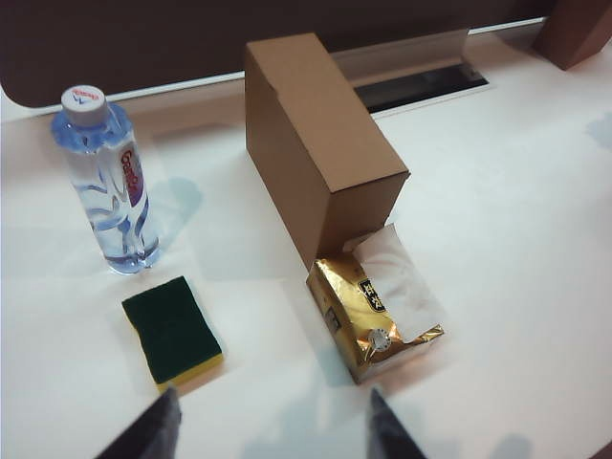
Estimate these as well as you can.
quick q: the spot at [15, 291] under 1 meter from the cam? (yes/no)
Yes.
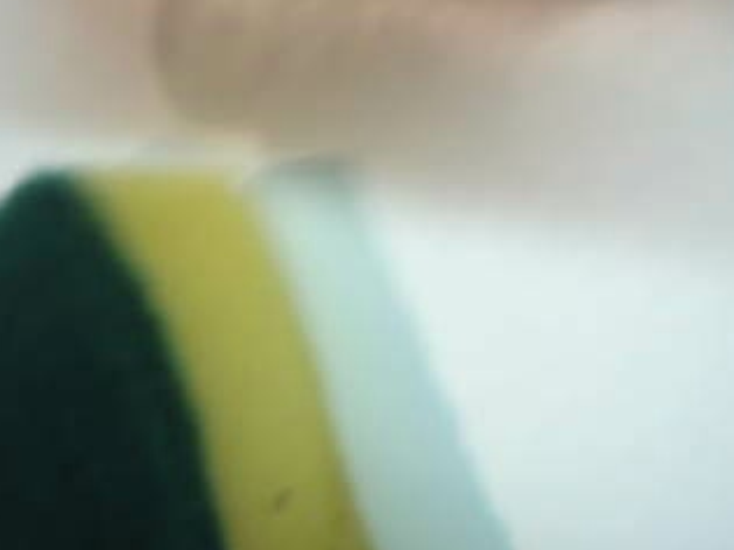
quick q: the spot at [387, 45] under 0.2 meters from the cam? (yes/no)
Yes.
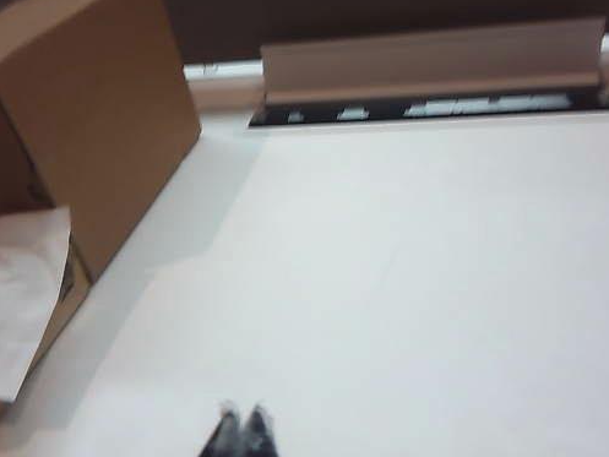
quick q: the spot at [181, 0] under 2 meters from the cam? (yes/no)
Yes.
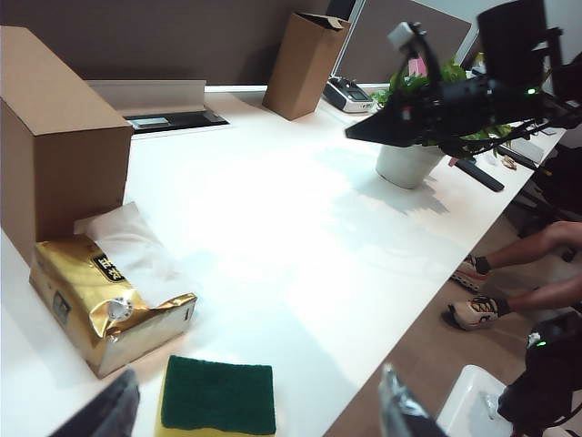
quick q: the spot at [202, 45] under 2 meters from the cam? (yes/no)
Yes.
